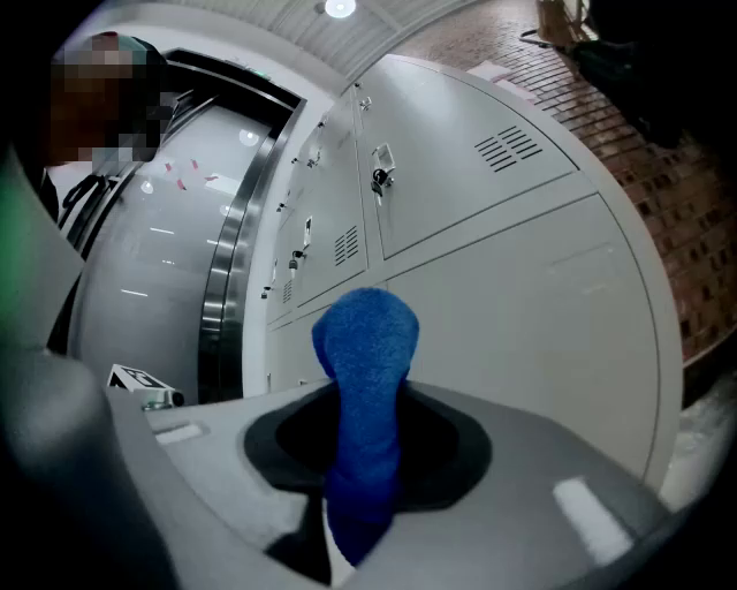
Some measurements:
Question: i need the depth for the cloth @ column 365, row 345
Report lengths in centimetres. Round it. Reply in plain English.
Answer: The z-distance from the camera to the cloth @ column 365, row 345 is 9 cm.

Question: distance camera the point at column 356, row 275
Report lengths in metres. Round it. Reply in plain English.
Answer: Measured from the camera, the point at column 356, row 275 is 0.28 m away.

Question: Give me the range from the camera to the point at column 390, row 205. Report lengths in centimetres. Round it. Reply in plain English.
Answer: The point at column 390, row 205 has a depth from the camera of 26 cm.

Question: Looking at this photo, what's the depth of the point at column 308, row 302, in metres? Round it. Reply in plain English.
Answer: Relative to the camera, the point at column 308, row 302 sits at a depth of 0.39 m.

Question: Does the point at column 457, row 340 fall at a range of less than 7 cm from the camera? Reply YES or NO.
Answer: NO.

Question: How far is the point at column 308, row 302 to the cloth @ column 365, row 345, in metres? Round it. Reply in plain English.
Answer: The real-world distance between the point at column 308, row 302 and the cloth @ column 365, row 345 is approximately 0.33 m.

